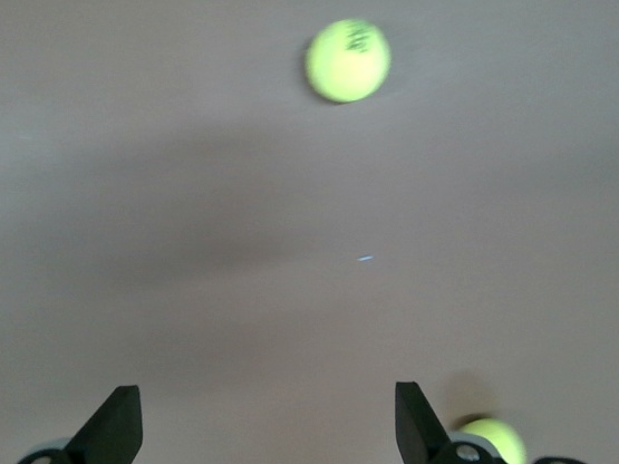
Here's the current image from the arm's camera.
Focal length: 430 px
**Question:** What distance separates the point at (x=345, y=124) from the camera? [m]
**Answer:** 0.428

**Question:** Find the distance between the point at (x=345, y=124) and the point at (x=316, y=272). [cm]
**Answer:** 15.8

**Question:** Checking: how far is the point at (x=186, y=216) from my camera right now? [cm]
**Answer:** 44.4

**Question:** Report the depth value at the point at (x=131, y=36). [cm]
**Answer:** 39.5

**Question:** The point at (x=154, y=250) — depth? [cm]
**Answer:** 45.1

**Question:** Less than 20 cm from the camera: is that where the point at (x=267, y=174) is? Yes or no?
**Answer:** no

